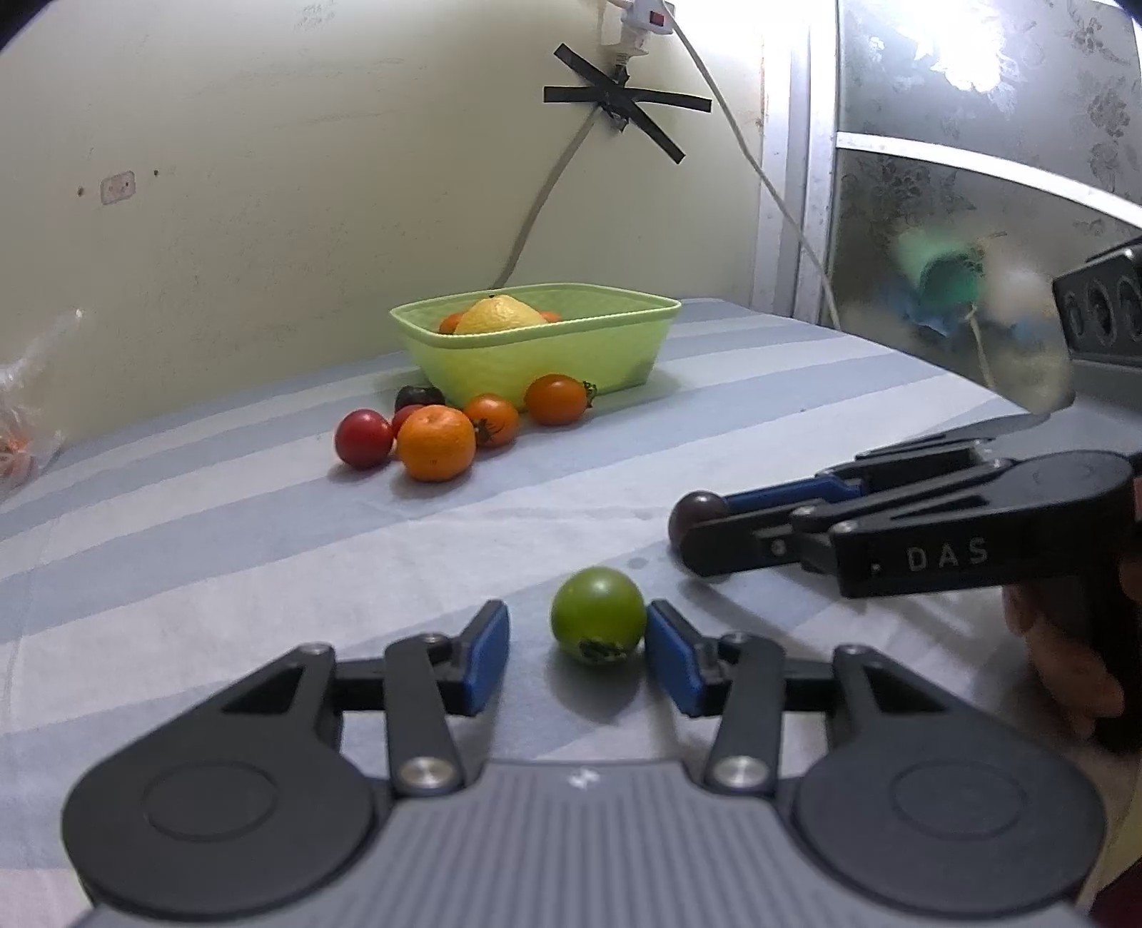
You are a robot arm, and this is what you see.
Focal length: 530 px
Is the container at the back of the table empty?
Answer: No, it has fruit inside.
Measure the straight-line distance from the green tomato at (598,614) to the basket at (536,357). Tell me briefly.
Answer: Somewhere around 0.191 m.
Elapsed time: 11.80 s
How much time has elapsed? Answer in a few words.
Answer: 11.80 s
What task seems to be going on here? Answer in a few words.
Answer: Picking up small fruits with grippers
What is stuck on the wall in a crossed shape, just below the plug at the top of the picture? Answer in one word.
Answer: Tape
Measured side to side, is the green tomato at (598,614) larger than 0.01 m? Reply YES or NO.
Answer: YES
